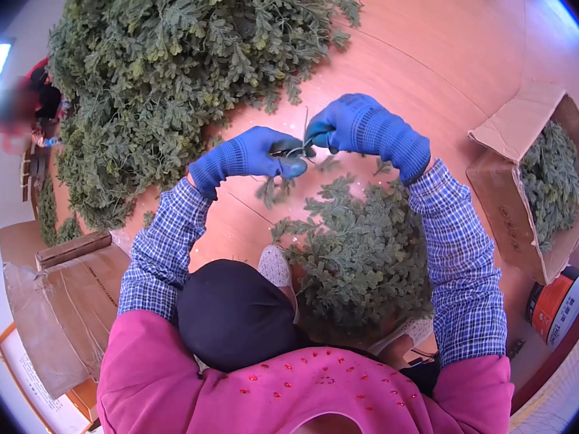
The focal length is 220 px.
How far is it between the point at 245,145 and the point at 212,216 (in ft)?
1.384

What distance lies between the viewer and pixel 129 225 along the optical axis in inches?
31.07

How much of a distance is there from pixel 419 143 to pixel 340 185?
305 mm

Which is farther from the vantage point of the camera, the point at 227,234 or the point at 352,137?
the point at 227,234

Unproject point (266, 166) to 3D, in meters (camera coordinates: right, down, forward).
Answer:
(-0.031, -0.066, 0.286)

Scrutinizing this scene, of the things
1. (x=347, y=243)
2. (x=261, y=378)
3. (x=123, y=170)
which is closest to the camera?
(x=261, y=378)

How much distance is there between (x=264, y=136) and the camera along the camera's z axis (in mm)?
284

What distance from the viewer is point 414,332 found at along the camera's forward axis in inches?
19.33

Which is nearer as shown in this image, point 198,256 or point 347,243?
point 347,243

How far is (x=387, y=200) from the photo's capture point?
0.452 m

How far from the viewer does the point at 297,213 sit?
0.569 meters

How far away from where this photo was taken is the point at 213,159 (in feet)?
0.883

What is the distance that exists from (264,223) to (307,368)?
16.60 inches

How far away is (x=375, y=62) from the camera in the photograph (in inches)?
17.84

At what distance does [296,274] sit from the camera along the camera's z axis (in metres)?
0.600

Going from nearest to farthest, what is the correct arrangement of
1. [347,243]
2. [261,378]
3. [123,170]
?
[261,378], [347,243], [123,170]

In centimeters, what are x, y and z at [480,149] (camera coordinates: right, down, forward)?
(50.9, -18.1, 41.2)

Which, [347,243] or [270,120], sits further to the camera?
[270,120]

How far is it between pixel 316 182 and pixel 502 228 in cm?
49.9

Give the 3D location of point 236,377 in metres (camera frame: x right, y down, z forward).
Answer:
(-0.058, 0.171, 0.188)

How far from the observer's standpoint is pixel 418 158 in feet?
0.636

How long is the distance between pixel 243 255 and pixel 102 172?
53.0 centimetres

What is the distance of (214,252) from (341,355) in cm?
52.1
